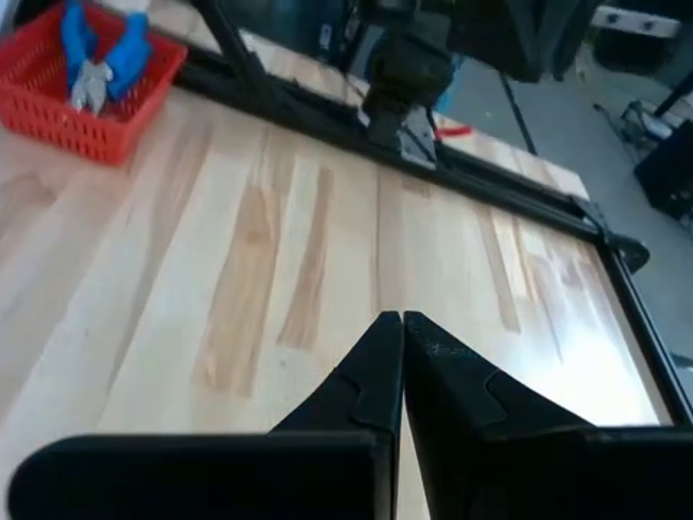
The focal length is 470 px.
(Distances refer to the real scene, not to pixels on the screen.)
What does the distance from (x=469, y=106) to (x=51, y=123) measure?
288.5 centimetres

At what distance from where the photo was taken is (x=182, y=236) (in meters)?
0.395

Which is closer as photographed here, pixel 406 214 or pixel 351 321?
pixel 351 321

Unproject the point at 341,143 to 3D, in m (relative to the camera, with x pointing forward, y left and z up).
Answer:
(0.559, 0.005, 0.138)

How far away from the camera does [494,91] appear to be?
10.768 feet

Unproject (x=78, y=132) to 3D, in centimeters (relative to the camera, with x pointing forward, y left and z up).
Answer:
(37.8, 21.2, 10.1)

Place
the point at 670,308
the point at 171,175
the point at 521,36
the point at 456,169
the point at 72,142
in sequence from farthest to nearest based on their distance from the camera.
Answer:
the point at 670,308
the point at 456,169
the point at 171,175
the point at 72,142
the point at 521,36

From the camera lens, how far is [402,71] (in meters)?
0.487

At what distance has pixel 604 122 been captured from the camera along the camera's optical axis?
12.673ft

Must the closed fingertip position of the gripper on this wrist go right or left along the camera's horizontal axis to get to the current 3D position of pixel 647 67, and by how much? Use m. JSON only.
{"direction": "right", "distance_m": 0.161}

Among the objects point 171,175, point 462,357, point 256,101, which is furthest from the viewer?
point 256,101

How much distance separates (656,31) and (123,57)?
0.407 meters

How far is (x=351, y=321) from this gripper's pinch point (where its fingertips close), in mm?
300

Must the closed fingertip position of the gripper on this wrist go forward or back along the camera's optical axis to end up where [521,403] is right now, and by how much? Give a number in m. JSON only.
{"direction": "back", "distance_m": 0.044}

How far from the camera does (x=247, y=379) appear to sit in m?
0.337

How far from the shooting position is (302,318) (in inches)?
15.33

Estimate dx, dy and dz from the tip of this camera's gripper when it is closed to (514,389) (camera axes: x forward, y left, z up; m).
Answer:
(-0.039, -0.010, -0.002)

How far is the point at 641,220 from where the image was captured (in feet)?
9.493

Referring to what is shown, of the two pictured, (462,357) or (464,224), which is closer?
(462,357)

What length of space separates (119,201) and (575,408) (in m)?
0.454

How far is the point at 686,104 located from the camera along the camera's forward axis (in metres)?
3.881

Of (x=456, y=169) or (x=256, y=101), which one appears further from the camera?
(x=456, y=169)

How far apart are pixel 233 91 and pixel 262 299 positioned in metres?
0.263

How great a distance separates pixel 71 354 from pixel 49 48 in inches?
11.07

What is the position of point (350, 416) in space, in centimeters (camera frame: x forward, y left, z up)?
(6.2, -0.1, -2.1)

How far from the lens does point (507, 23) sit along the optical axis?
22.0 centimetres

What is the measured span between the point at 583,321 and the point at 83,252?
515 mm
